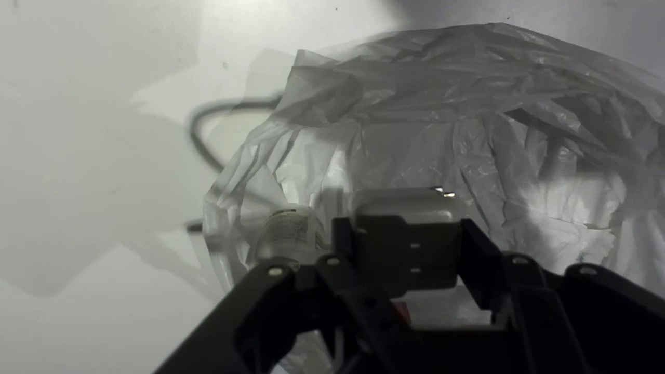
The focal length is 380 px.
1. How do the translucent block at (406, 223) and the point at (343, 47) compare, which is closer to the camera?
translucent block at (406, 223)
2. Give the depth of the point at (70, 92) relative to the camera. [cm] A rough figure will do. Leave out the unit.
24
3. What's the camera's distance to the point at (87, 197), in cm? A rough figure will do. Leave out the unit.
27
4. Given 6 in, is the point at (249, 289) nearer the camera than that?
yes
